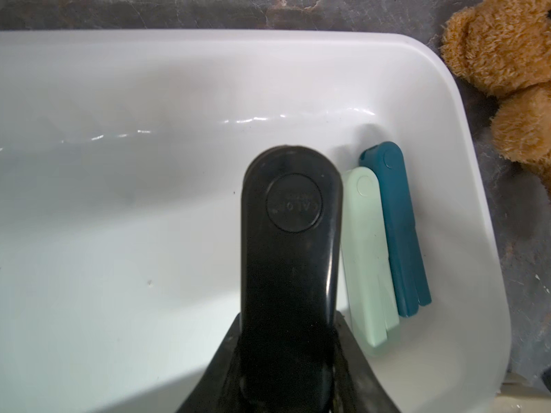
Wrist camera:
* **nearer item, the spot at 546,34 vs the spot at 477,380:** the spot at 477,380
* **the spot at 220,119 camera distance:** 17.6 cm
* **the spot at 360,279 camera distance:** 17.9 cm
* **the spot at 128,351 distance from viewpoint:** 16.3 cm
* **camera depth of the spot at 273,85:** 17.2 cm
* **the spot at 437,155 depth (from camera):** 16.9 cm
